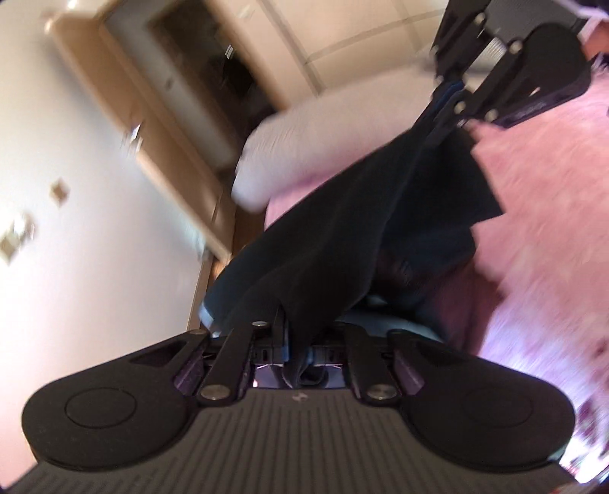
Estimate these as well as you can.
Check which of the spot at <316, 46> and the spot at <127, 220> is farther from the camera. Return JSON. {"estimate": "spot at <316, 46>"}
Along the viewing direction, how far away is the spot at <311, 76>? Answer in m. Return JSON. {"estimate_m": 1.81}
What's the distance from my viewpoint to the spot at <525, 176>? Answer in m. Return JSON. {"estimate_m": 0.45}
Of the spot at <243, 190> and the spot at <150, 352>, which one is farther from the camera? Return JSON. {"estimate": "spot at <243, 190>"}
